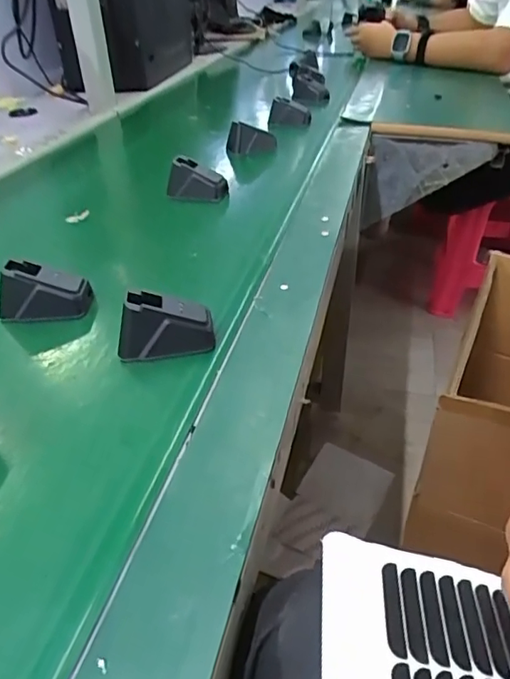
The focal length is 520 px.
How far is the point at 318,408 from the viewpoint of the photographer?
1.303m

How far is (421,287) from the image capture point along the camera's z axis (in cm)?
186.1

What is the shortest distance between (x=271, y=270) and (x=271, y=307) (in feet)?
0.189

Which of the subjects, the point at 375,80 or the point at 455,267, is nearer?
the point at 375,80

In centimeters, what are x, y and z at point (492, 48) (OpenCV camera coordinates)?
(53.9, -66.2, 117.9)

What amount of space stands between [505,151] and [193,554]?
0.818 metres

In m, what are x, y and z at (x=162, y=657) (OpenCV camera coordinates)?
(-0.037, 0.128, 0.208)

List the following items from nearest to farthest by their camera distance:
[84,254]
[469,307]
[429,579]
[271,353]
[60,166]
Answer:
[429,579] < [271,353] < [60,166] < [84,254] < [469,307]

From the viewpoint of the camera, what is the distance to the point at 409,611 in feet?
0.722

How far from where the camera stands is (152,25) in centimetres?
140.7

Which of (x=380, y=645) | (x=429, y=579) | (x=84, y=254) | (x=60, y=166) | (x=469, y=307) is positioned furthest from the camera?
(x=469, y=307)

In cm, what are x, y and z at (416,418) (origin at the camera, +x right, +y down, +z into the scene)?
(39.2, 19.3, 126.4)

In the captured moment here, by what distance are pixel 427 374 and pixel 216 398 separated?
1234 mm

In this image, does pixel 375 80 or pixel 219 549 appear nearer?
pixel 219 549

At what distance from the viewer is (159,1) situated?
132.6cm

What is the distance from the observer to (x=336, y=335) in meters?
1.051

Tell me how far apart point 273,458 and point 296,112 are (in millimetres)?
723

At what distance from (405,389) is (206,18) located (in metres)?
1.467

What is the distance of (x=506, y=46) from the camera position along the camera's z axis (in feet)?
3.838

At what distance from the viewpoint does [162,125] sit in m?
0.966

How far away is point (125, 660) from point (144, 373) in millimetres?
193

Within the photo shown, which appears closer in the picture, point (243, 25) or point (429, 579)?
point (429, 579)

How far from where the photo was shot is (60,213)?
0.988 metres
